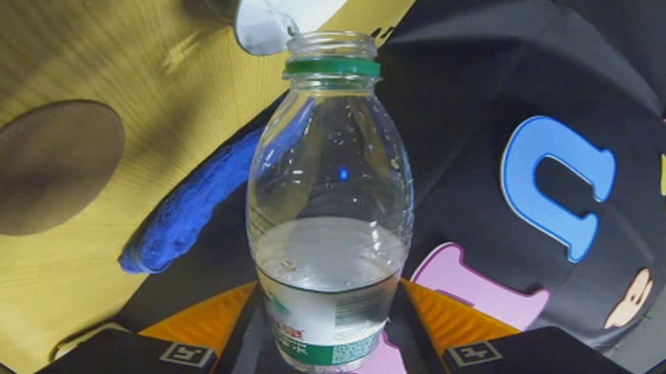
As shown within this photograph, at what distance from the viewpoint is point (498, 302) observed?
415mm

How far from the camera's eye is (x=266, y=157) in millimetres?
99

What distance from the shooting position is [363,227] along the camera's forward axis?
96 mm

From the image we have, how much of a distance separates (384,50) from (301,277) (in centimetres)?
63.1

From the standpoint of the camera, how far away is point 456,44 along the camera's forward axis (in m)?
0.515

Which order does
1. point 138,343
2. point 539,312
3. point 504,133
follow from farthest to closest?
point 504,133
point 539,312
point 138,343

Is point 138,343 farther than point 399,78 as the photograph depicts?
No

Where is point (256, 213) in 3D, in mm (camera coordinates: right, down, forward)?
(-27, 11, 102)

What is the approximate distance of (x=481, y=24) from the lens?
46.9cm

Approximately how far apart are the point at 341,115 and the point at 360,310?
0.284 feet

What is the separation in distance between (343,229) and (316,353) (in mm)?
80

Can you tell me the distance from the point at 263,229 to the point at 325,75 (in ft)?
0.214

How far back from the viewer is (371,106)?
9.8cm

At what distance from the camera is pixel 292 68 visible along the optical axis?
0.093m

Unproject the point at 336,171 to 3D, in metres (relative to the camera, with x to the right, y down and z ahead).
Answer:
(0.001, -0.006, 0.092)

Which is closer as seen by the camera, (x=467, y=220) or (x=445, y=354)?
(x=445, y=354)

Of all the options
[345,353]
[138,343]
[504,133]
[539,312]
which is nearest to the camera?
[138,343]

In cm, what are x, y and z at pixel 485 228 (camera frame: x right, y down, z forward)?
(28.0, 8.5, 46.9)

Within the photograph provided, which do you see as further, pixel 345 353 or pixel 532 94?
pixel 532 94

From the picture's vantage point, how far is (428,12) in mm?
505

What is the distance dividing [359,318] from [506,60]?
658 mm

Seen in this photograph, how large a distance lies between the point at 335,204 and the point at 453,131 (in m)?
0.568

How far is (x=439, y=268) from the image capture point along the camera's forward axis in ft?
1.468
